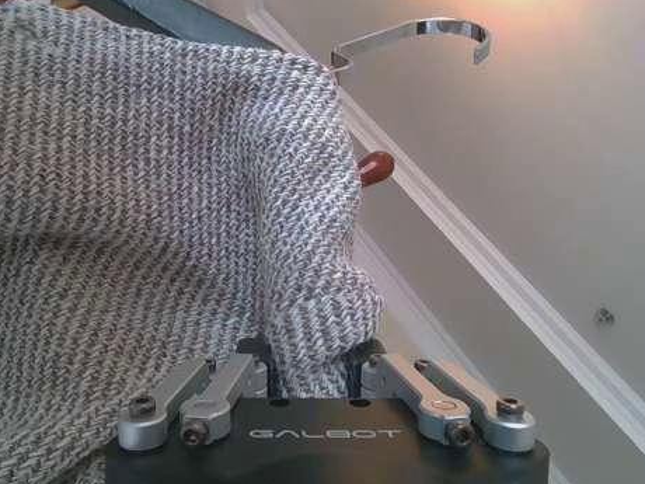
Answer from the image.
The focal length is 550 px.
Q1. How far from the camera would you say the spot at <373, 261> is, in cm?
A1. 416

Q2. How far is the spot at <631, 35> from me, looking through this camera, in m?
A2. 1.75

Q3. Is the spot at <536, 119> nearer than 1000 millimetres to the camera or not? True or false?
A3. False

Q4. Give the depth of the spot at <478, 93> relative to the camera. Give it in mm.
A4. 2495

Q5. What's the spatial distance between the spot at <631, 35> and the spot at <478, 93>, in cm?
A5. 79

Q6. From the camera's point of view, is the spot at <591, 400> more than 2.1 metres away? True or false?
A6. True

